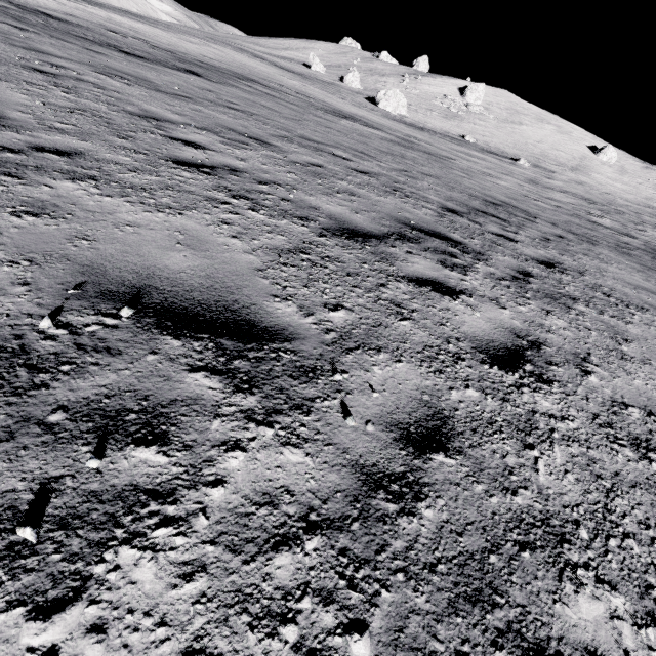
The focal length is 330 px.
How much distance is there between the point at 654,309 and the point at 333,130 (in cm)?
1029

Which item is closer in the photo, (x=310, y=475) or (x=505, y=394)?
(x=310, y=475)

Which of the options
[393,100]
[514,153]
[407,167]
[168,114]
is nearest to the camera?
[168,114]

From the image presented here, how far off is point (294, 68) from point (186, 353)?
175 feet

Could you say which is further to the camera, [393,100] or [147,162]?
[393,100]

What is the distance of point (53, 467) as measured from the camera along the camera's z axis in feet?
3.65

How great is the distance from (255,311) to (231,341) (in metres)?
0.35

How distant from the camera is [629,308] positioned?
5.14 m

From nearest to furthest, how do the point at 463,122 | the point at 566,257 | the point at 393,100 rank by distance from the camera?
the point at 566,257 → the point at 393,100 → the point at 463,122

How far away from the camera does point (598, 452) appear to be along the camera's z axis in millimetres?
2057

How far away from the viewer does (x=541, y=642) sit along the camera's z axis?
1136 mm

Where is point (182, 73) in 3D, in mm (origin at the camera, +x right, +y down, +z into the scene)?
(-4957, -8706, 11211)

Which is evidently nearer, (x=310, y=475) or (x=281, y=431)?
(x=310, y=475)

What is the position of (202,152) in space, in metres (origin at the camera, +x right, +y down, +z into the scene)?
(-1.78, -2.50, 4.66)

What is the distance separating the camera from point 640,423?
8.16 ft

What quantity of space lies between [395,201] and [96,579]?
611 centimetres

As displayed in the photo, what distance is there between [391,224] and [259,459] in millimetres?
4021

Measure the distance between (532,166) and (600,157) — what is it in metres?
30.1

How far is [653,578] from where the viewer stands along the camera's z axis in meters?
1.47

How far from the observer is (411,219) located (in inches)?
206

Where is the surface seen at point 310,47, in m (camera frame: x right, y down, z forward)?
(-4.08, -63.83, 74.69)

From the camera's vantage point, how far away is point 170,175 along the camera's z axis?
3545 millimetres

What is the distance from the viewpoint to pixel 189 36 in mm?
26312
